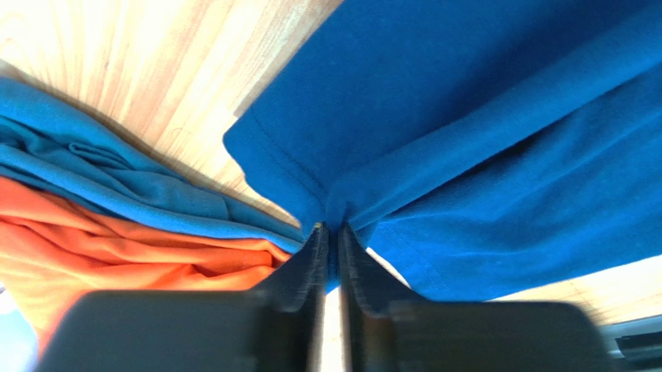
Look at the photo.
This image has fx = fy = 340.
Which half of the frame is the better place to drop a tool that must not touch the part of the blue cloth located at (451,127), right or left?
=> left
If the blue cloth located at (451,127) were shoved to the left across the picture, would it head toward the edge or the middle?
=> the middle
